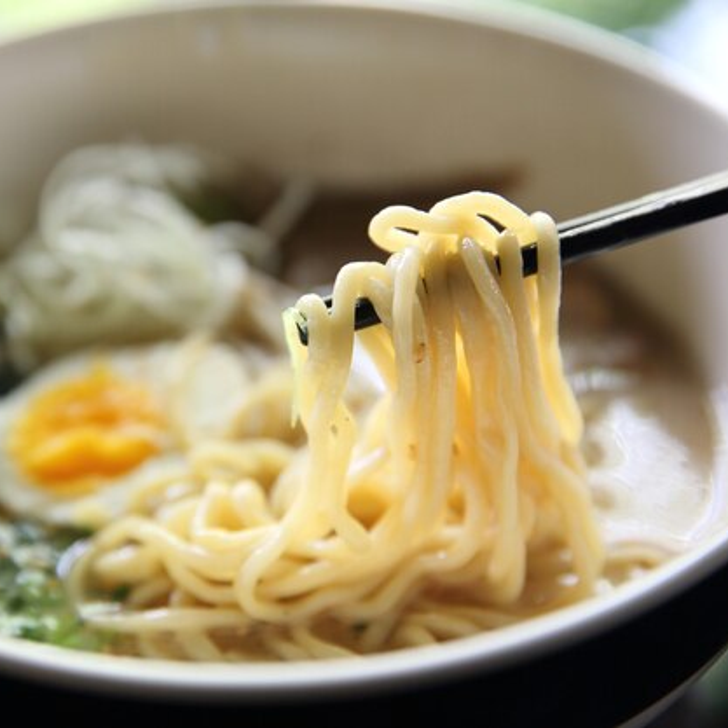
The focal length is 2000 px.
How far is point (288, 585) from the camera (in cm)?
33.9
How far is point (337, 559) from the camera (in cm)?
33.9
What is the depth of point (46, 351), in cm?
41.9
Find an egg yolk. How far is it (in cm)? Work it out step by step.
Pixel: (86, 432)
Opposite edges: (11, 456), (159, 407)
Span in pixels = √((159 - 11)² + (456 - 407)²) = 156 px
Actual span ≈ 3.1 cm
Depth = focal length × actual span / span in pixels = 2000 × 3.1 / 156 = 39.7 cm
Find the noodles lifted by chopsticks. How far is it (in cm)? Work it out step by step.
Pixel: (383, 470)
Opposite edges: (142, 653), (556, 308)
Span in pixels = √((556 - 142)² + (653 - 308)²) = 539 px
Actual span ≈ 9.1 cm
Depth = focal length × actual span / span in pixels = 2000 × 9.1 / 539 = 33.8 cm
